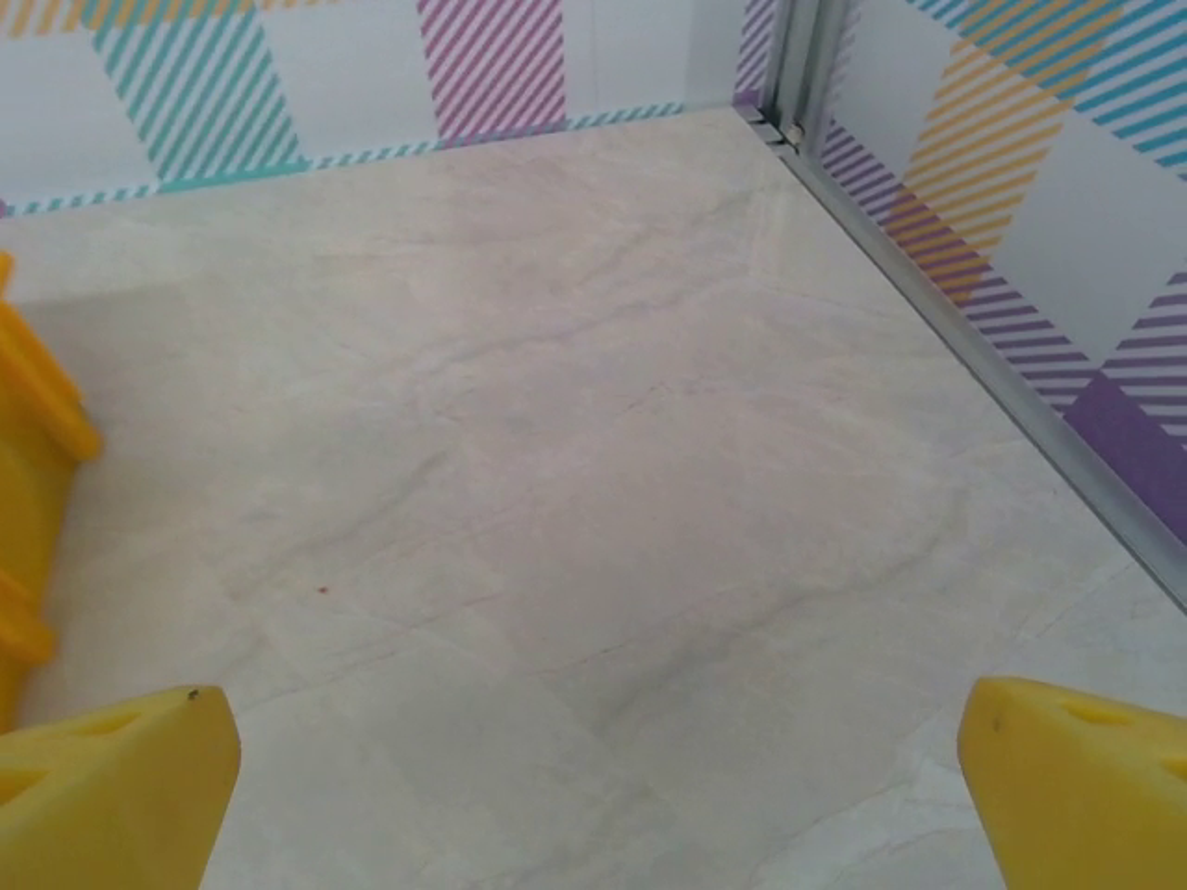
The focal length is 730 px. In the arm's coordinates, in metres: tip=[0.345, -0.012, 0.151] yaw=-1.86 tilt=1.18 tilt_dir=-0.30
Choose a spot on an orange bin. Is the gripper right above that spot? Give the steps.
Orange bin: pixel (47, 434)
Going straight down, the gripper lands: below the image
Error right in the image ≈ -0.203 m
Error up in the image ≈ 0.149 m
Image right, in the arm's axes = (cos(yaw), sin(yaw)) = (cos(-1.86), sin(-1.86)) = (-0.285, -0.958)
Image up, in the arm's axes = (-sin(yaw), cos(yaw)) = (0.958, -0.285)
Move = error right × image right + error up × image up = -0.203 × (-0.285, -0.958) + 0.149 × (0.958, -0.285) = (0.201, 0.152) m
Goal = tip + move = (0.345, -0.012) + (0.201, 0.152) = (0.546, 0.140) m
Length of the move = √(0.201² + 0.152²) = 0.252 m
Lined up (within 0.02 m)? 0.252 ≥ 0.02, so no
